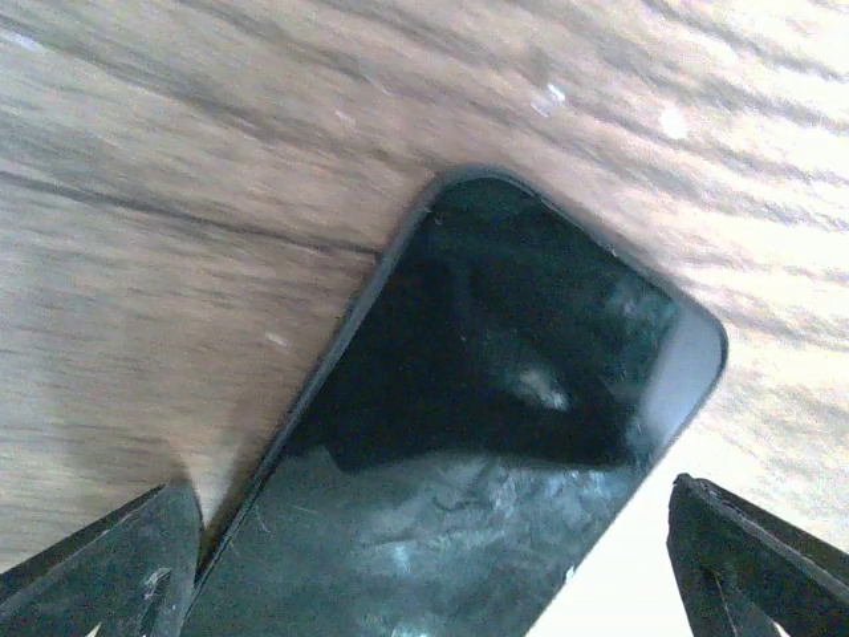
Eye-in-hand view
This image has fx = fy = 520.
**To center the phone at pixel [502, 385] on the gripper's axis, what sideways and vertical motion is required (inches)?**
The gripper should go 0.5 in to the right and 0.8 in up.

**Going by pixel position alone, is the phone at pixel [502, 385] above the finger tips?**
Yes.

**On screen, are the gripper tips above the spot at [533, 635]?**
Yes.

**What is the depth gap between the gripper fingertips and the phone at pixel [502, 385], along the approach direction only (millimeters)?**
Still 9 mm.

